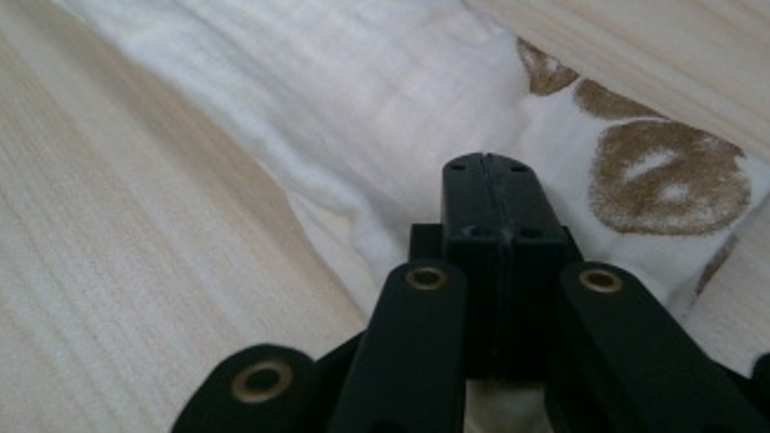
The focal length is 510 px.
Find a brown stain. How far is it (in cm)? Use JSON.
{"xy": [684, 196], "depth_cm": 8.8}
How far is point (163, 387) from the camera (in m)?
0.106
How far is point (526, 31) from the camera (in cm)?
13.9
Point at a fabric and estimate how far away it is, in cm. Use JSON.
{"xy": [337, 60], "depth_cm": 11.8}
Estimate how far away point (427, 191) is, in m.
0.099
